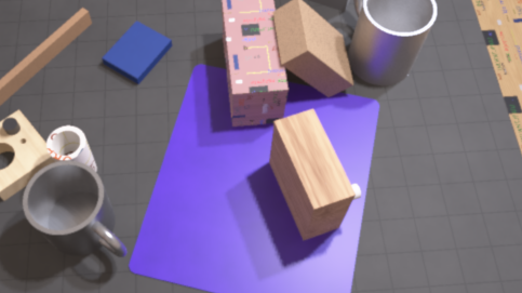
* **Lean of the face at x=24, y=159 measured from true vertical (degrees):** 90
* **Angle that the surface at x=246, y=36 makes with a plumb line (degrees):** 90
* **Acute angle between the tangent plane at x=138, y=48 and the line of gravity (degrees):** 90
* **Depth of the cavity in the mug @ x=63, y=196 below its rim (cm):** 6.2
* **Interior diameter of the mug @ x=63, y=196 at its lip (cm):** 6.6
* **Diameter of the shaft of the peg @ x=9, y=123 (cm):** 1.6
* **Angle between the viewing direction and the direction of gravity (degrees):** 28
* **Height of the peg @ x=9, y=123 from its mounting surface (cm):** 1.1
